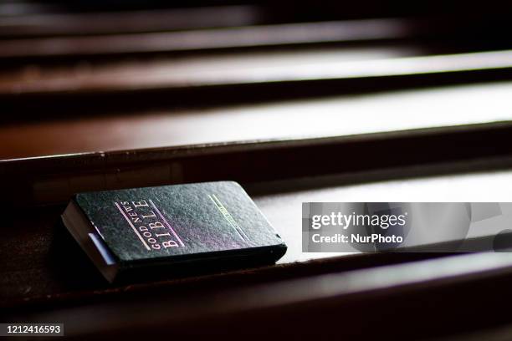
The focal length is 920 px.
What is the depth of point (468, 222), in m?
0.957
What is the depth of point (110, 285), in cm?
77.8
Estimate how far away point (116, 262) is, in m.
0.768
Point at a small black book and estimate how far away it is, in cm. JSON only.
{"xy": [171, 228], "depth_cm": 82.4}
